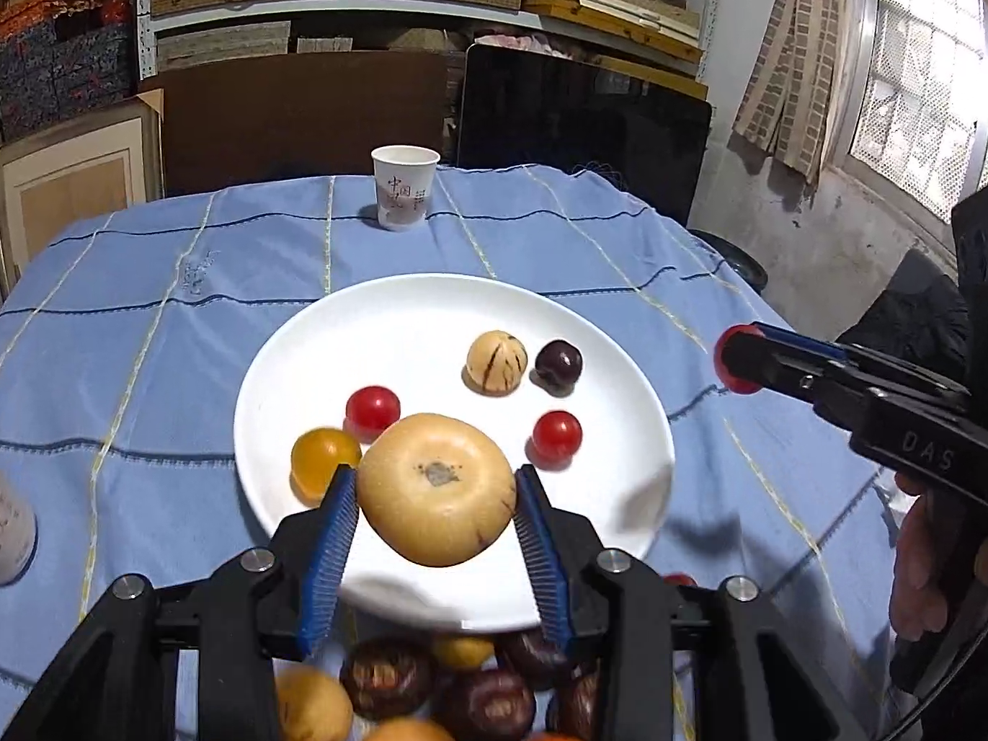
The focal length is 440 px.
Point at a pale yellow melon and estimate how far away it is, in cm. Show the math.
Location: (436, 498)
Opposite edges: (379, 435), (493, 543)
Span in pixels = √((493 − 379)² + (543 − 435)²) = 157 px
Physical span ≈ 4.1 cm
Depth = focal length × physical span ÷ span in pixels = 440 × 4.1 ÷ 157 = 11.5 cm
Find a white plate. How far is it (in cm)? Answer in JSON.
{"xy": [325, 354], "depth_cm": 29.2}
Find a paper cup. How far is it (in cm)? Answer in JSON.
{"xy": [405, 197], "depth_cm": 44.4}
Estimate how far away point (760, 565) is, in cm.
21.0
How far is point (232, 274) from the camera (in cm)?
38.2
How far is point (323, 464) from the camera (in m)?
0.21
